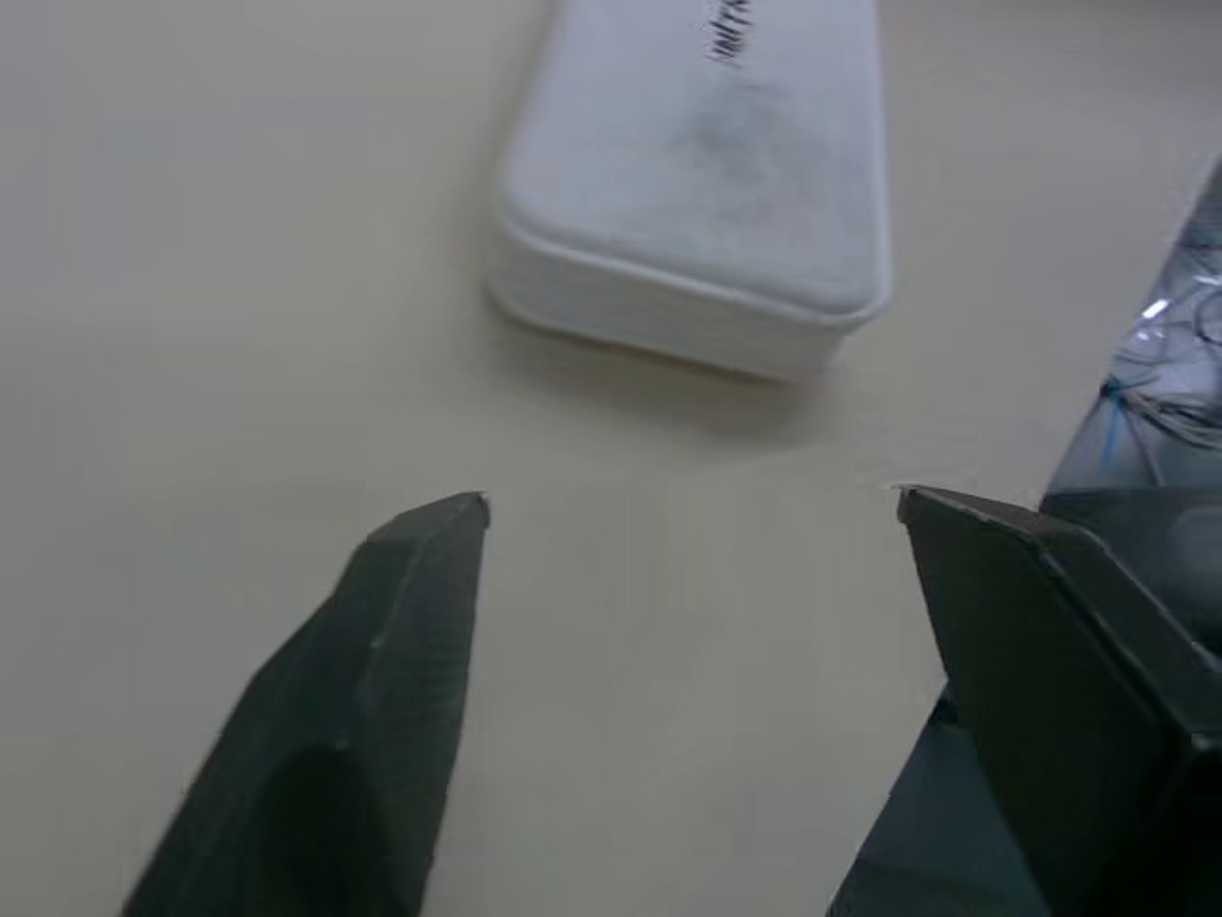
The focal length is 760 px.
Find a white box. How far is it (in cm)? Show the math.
Pixel: (694, 190)
Opposite edges: (499, 189), (883, 189)
Size in pixels = 883 − 499 = 384 px
True size ≈ 8.2 cm
Depth = focal length × true size / size in pixels = 760 × 8.2 / 384 = 16.2 cm
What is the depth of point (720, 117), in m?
0.162
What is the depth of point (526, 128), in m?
0.155
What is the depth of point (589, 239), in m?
0.148
